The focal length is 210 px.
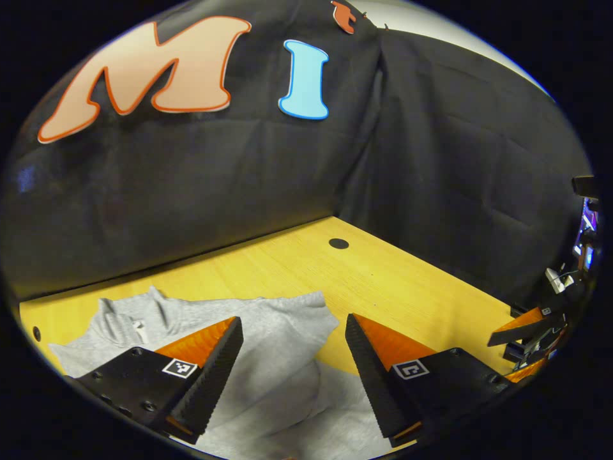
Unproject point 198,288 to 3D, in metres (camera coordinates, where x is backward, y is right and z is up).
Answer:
(-0.294, -0.179, -0.111)

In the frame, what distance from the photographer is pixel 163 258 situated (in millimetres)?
301

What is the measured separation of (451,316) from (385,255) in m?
0.235

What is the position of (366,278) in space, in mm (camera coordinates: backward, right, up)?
(-378, 118, -106)

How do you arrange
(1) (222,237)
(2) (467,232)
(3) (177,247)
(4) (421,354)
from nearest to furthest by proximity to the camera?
(4) (421,354)
(3) (177,247)
(1) (222,237)
(2) (467,232)

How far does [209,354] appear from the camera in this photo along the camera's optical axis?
0.254ft

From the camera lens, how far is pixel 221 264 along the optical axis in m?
0.361

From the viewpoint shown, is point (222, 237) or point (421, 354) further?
point (222, 237)

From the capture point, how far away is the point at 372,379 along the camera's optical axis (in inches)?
2.73

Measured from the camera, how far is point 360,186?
66.1 cm

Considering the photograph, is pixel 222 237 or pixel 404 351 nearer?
pixel 404 351

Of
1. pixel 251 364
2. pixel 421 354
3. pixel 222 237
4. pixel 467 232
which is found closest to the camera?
pixel 421 354

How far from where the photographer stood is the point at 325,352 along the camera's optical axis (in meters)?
0.217

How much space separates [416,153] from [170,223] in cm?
78.4

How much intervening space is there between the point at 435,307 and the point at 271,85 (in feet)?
1.892

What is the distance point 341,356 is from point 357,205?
0.567 meters

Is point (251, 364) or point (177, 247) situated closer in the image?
point (251, 364)

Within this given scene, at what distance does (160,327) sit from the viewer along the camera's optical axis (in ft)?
0.637

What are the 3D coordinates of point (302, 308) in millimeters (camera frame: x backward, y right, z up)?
(-252, -5, -119)

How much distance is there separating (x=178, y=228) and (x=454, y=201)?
861mm

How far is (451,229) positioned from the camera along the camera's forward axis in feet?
2.145

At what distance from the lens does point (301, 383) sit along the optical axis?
16.9cm

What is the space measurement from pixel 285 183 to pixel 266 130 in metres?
0.140
